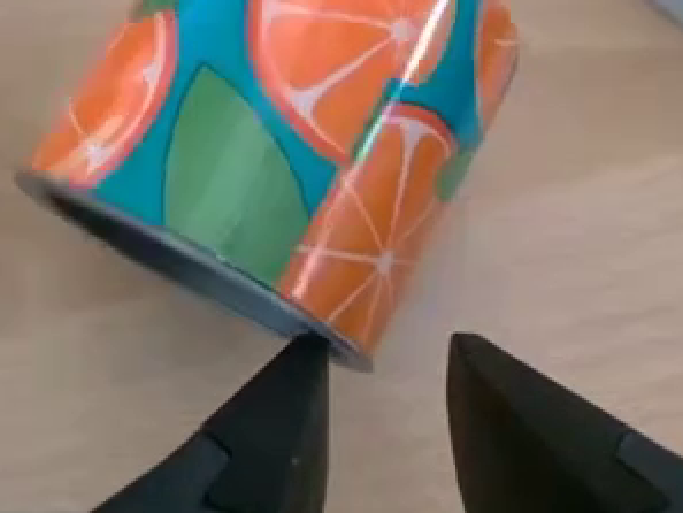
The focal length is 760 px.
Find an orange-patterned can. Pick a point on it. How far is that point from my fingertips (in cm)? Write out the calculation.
Where the fingertips would meet: pixel (401, 382), depth ≈ 10.9 cm
Orange-patterned can: pixel (284, 93), depth ≈ 9.7 cm
Forward = object depth - fingertip depth = 9.7 - 10.9 = -1.2 cm
Right of the fingertips ≈ -1.6 cm
Down from the fingertips ≈ -3.9 cm
Straight-line distance = √(forward² + right² + down²) = √((-1.2)² + (-1.6)² + (-3.9)²) = 4.4 cm
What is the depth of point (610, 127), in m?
0.165
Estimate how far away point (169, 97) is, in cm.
9.6
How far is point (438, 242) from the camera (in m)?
0.158
